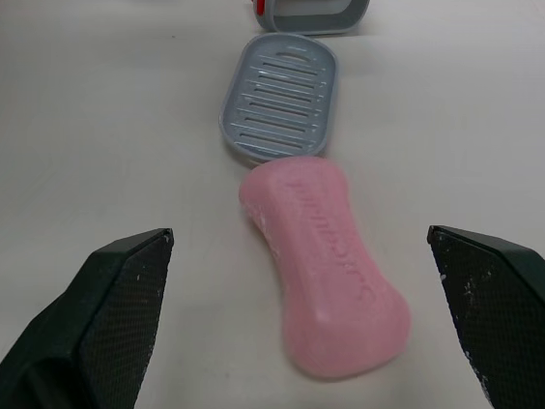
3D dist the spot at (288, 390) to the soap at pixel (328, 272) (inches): 1.8
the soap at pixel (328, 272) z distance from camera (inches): 5.3
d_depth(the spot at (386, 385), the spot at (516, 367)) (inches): 2.6
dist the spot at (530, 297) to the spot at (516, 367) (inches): 0.6
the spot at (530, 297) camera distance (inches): 2.5
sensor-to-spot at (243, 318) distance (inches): 5.7
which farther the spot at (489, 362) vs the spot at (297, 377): spot at (297, 377)
